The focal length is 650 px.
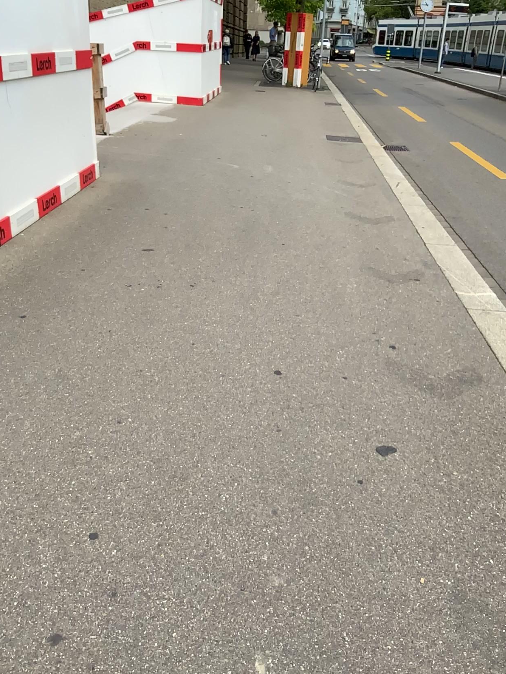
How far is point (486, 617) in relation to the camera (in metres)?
1.72

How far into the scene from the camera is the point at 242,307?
350 centimetres

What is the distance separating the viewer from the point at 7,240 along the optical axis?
165 inches

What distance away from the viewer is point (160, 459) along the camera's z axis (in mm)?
2244

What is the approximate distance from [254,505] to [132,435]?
56cm

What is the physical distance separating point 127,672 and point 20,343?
5.90 ft

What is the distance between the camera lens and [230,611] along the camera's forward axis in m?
1.68

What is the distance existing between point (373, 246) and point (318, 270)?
2.36 feet

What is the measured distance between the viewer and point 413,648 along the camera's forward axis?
162cm

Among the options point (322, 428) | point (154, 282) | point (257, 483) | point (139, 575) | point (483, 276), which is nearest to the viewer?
point (139, 575)

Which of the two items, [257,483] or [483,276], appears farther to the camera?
[483,276]

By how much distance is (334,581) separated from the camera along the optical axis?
180 cm

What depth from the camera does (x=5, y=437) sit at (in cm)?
229

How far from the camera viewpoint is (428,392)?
2.80 metres

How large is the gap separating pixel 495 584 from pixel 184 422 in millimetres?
1195

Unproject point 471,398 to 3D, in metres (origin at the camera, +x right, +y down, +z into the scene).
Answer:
(0.94, 0.26, 2.78)

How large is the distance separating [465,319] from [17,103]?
3.15 meters

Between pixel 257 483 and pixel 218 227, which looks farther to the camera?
pixel 218 227

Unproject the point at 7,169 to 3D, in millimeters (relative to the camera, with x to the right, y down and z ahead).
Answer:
(-1584, -1080, 4186)

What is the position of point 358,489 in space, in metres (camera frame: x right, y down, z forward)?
(0.35, 0.51, 2.18)

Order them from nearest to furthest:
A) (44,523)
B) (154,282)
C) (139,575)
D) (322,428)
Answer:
(139,575) < (44,523) < (322,428) < (154,282)

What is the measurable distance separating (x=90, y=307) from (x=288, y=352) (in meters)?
1.09
